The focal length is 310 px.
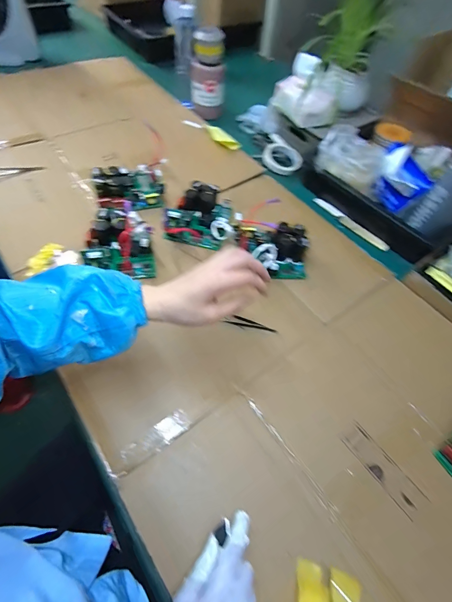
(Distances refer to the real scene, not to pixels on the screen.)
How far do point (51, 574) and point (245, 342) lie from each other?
1.171 ft

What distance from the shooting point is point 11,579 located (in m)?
0.25

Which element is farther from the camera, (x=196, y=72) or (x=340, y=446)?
(x=196, y=72)

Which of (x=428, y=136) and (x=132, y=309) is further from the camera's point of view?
(x=428, y=136)

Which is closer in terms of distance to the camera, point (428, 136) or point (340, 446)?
point (340, 446)

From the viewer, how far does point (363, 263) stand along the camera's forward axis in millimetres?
651

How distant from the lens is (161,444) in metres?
0.42

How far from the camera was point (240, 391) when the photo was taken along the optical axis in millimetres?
469

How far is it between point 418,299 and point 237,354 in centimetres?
37.1

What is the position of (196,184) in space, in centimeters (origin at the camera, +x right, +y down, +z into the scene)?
(-6.4, -25.0, 66.3)

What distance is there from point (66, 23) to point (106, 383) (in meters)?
1.52

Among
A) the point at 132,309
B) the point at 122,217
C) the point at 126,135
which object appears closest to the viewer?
the point at 132,309

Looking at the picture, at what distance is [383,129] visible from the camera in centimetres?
76.5

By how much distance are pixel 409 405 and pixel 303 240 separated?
12.93 inches

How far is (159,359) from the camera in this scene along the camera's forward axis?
0.50 m

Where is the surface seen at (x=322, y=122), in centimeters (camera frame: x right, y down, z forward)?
(24.6, -45.6, 78.7)

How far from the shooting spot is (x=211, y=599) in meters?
0.30

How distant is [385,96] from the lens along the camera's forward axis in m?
0.82

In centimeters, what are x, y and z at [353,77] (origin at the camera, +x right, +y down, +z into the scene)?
(31.5, -55.2, 76.2)

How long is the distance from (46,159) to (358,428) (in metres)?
0.89

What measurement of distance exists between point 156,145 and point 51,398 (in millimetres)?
963

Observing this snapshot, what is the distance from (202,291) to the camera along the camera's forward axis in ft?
1.14

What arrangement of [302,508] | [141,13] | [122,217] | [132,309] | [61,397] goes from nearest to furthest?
[132,309]
[302,508]
[122,217]
[61,397]
[141,13]
